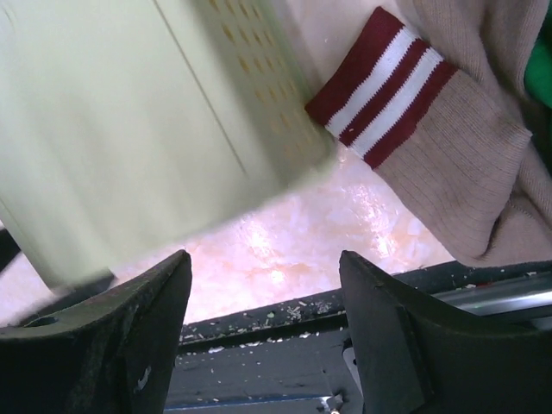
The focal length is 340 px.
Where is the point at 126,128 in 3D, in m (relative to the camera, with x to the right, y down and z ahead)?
(-0.070, -0.038, 0.158)

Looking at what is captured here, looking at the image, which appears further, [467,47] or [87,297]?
[87,297]

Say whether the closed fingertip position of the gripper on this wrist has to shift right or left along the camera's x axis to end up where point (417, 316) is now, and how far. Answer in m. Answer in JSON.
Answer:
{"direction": "right", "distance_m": 0.036}

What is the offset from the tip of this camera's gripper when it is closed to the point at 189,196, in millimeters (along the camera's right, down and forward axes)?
(-37, -27, 11)

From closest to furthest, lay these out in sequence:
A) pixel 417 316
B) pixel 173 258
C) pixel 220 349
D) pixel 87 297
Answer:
pixel 417 316 < pixel 173 258 < pixel 87 297 < pixel 220 349

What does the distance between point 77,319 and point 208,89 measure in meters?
0.099

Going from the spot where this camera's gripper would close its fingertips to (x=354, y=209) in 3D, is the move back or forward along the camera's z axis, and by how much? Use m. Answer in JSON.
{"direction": "forward", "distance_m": 0.074}

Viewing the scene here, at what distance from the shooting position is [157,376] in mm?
102

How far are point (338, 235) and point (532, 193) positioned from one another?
111 mm

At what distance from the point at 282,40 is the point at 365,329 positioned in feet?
0.550

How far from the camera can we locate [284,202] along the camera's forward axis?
0.238 m

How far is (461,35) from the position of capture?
14.9cm

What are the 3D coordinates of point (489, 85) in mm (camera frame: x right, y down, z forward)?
(97, -56, 152)

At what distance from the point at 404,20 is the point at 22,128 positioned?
21.1 cm

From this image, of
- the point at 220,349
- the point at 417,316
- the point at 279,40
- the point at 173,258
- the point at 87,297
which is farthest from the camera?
the point at 220,349

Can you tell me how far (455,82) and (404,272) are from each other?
0.412 feet

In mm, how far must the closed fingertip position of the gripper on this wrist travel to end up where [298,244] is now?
100

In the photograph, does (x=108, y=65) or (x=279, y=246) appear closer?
(x=108, y=65)

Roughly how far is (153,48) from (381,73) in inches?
4.56

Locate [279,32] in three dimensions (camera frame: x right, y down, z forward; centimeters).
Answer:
(0.2, -10.5, 19.8)

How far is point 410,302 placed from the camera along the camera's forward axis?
87mm

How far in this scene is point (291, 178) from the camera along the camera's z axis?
6.06 inches

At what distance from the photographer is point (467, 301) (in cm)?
21.9

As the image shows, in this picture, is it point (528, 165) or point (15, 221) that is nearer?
point (528, 165)

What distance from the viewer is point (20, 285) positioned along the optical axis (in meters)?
0.386

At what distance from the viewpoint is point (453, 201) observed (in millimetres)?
175

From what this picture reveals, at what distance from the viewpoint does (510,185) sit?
0.155m
